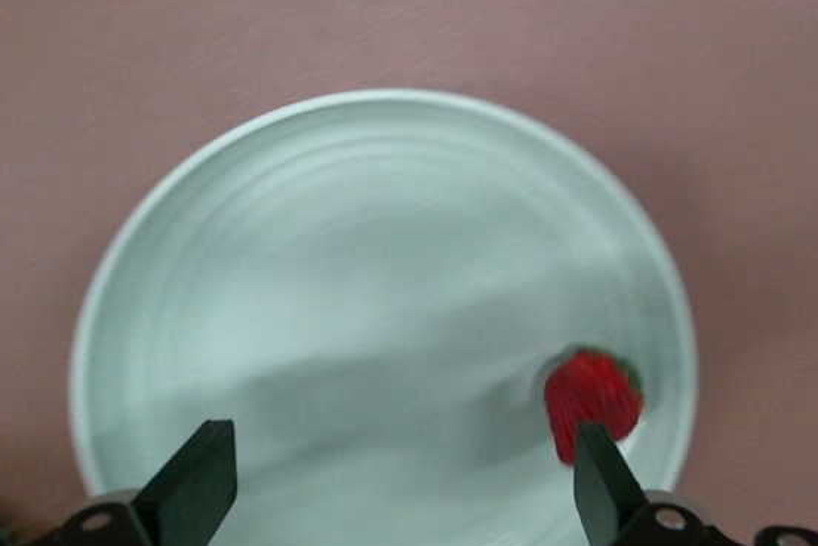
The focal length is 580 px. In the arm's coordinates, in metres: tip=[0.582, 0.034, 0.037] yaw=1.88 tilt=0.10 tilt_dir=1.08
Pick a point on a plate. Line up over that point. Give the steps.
Plate: pixel (354, 281)
Going straight down, the gripper lands at: (406, 373)
Error right in the image ≈ -0.017 m
Error up in the image ≈ 0.035 m
Image right, in the arm's axes = (cos(yaw), sin(yaw)) = (cos(1.88), sin(1.88)) = (-0.304, 0.953)
Image up, in the arm's axes = (-sin(yaw), cos(yaw)) = (-0.953, -0.304)
Move = error right * image right + error up * image up = -0.017 * (-0.304, 0.953) + 0.035 * (-0.953, -0.304) = (-0.028, -0.027) m
New position = tip + move = (0.582, 0.034) + (-0.028, -0.027) = (0.554, 0.007) m
Distance to move = sqrt((-0.028)^2 + (-0.027)^2) = 0.039 m
Lined up already (within 0.02 m)? 0.039 >= 0.02, so no
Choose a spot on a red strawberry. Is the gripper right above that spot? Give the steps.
Red strawberry: pixel (594, 387)
Going straight down, the gripper lands at: (406, 373)
Error right in the image ≈ 0.064 m
Error up in the image ≈ -0.001 m
Image right, in the arm's axes = (cos(yaw), sin(yaw)) = (cos(1.88), sin(1.88)) = (-0.304, 0.953)
Image up, in the arm's axes = (-sin(yaw), cos(yaw)) = (-0.953, -0.304)
Move = error right * image right + error up * image up = 0.064 * (-0.304, 0.953) + (-0.001) * (-0.953, -0.304) = (-0.019, 0.061) m
New position = tip + move = (0.582, 0.034) + (-0.019, 0.061) = (0.563, 0.095) m
Distance to move = sqrt((-0.019)^2 + 0.061^2) = 0.064 m
Lined up (within 0.02 m)? 0.064 >= 0.02, so no
